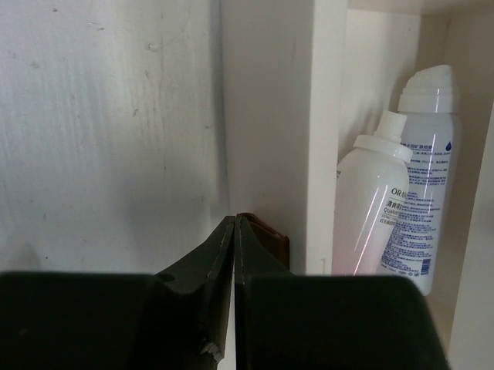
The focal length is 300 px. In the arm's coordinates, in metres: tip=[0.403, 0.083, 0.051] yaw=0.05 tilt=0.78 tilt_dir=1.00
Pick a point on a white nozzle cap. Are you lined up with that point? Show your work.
White nozzle cap: at (431, 92)
Where the gripper would land if it went straight down: (208, 203)
Offset right in the picture ≈ 0.124 m
Offset up in the picture ≈ 0.065 m
Picture right, in the arm's axes = (cos(yaw), sin(yaw)) = (cos(0.05), sin(0.05)) = (0.999, 0.050)
Picture up, in the arm's axes = (-sin(yaw), cos(yaw)) = (-0.050, 0.999)
Move = offset right × picture right + offset up × picture up = 0.124 × (0.999, 0.050) + 0.065 × (-0.050, 0.999) = (0.121, 0.071) m
New position = tip + move = (0.403, 0.083) + (0.121, 0.071) = (0.524, 0.154) m
Distance to move = √(0.121² + 0.071²) = 0.140 m
Lined up (within 0.02 m)? 0.140 ≥ 0.02, so no
